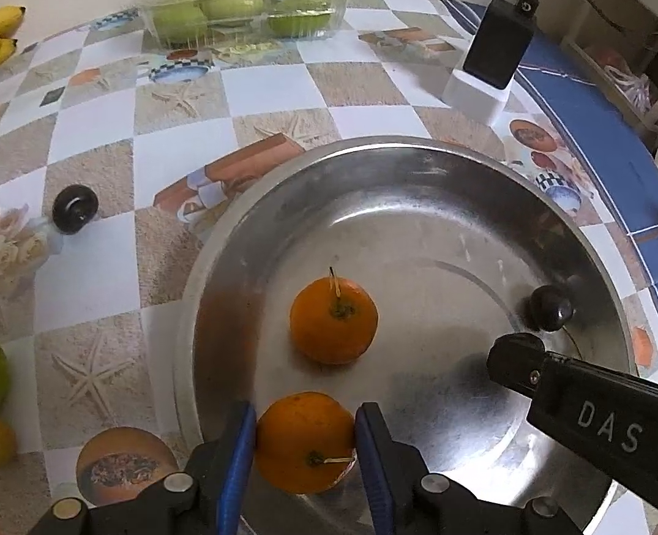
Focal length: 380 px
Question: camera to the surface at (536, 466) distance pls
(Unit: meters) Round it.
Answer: Approx. 0.16 m.

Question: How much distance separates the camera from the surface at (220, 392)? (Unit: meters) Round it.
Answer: Approx. 0.14 m.

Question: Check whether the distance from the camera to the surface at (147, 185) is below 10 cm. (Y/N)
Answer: N.

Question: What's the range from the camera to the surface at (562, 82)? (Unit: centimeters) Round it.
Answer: Approx. 36 cm.

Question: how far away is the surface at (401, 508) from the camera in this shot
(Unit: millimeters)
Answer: Approx. 68 mm.

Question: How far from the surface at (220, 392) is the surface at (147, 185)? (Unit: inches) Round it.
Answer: Approx. 5 in.

